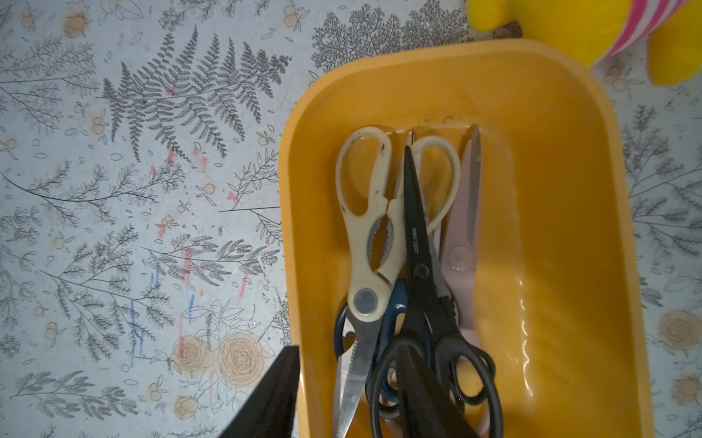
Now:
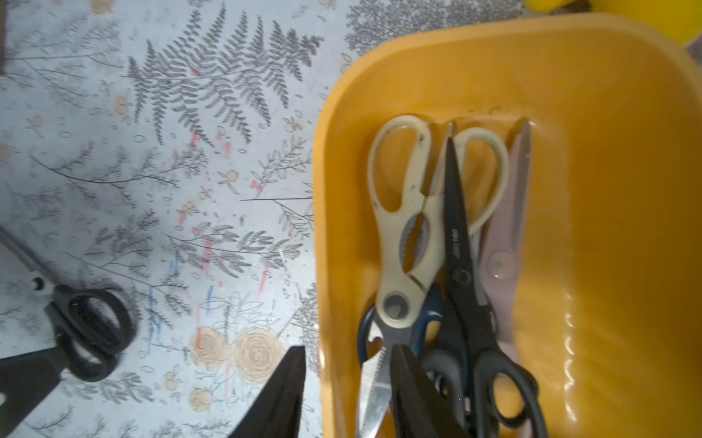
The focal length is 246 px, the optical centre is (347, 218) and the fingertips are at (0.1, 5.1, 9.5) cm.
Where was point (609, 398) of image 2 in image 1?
[560, 373]
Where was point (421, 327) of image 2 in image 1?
[389, 319]
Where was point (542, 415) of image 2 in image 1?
[496, 391]
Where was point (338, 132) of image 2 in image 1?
[304, 144]
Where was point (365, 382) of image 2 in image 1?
[341, 375]
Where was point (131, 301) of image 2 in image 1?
[112, 316]
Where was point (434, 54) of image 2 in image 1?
[390, 73]
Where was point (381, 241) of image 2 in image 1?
[350, 243]
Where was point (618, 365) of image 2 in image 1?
[565, 343]
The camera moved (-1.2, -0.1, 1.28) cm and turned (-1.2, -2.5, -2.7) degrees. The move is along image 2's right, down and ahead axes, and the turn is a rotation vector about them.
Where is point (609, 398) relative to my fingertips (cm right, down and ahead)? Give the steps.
In image 1: (560, 373)
Lens distortion: small
Corrected for the turn = (560, 373) rotated by (1.2, 2.5, 2.7) degrees = (569, 382)
Shift in x = 569 − 609 = -40 px
Pixels from centre = 569 − 347 = 222 px
Depth = (focal length × move right − pixels from centre × move ahead) / shift = (246 × (-1.2) − 222 × 1.28) / (-40) = (-295.2 − 284.16) / (-40) = -579.36 / (-40) = 14.5 cm
Right of the camera ≈ 15.5 cm
Down from the camera ≈ 9.9 cm
From the fingertips = (right, down, depth) − fingertips = (15.5, 9.9, 14.5) − (0.1, 5.1, 9.5) = (15.4, 4.8, 5.0) cm
Between the fingers? no
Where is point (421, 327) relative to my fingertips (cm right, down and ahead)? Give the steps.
In image 1: (389, 319)
Lens distortion: small
Corrected for the turn = (389, 319) rotated by (1.2, 2.5, 2.7) degrees = (395, 316)
Shift in x = 395 − 421 = -26 px
Pixels from centre = 395 − 347 = 48 px
Depth = (focal length × move right − pixels from centre × move ahead) / shift = (246 × (-1.2) − 48 × 1.28) / (-26) = (-295.2 − 61.44) / (-26) = -356.64 / (-26) = 13.7 cm
Right of the camera ≈ 4.1 cm
Down from the camera ≈ 5.6 cm
From the fingertips = (right, down, depth) − fingertips = (4.1, 5.6, 13.7) − (0.1, 5.1, 9.5) = (4.0, 0.5, 4.2) cm
Between the fingers? no
